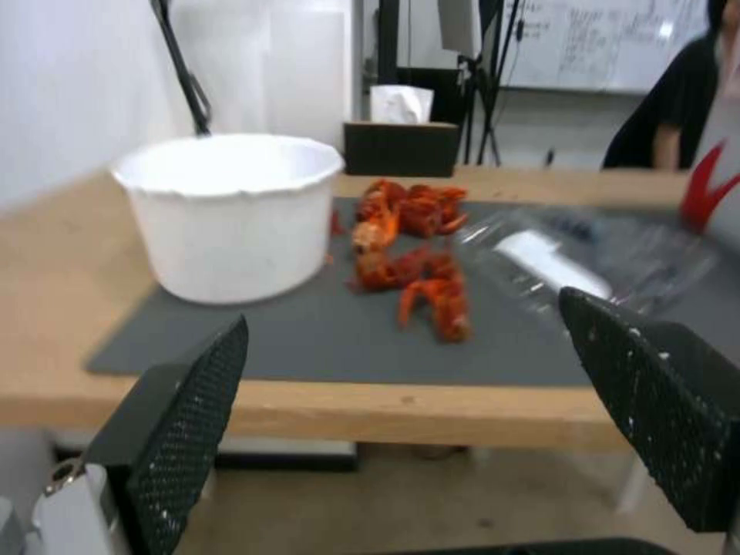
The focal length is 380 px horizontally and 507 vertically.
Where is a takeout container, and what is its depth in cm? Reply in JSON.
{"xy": [232, 209], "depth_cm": 31.9}
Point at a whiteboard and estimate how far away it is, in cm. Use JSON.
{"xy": [582, 45], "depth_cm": 251.3}
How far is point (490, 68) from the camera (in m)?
2.005
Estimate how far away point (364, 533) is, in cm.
106.7
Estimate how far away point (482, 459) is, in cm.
125.5
